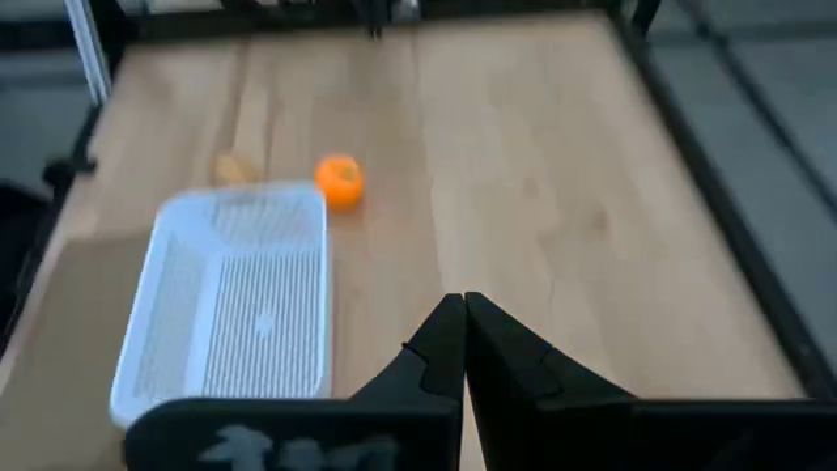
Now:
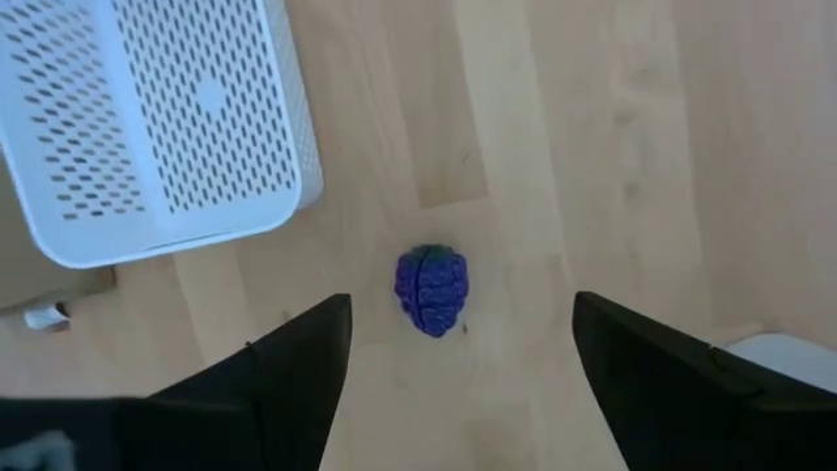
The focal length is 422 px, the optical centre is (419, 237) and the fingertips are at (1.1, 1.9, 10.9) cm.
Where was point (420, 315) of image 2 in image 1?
out of view
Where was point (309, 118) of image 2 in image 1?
[331, 338]
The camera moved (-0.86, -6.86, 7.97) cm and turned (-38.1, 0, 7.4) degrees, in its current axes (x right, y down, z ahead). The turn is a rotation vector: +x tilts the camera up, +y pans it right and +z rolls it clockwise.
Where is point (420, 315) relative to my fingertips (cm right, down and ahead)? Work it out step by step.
Same point in image 1: out of view, so can't triangulate
Estimated depth ~ 26.6 cm
Right of the camera = (x - centre x) * depth / focal length = (420 - 419) * 26.6 / 422 = 0.1 cm
Down from the camera = (y - centre y) * depth / focal length = (315 - 237) * 26.6 / 422 = 4.9 cm
Offset = (right, down, depth) - fingertips = (0.1, 4.9, 26.6) - (1.1, 1.9, 10.9) = (-1.0, 3.0, 15.7) cm
Between the fingers? no
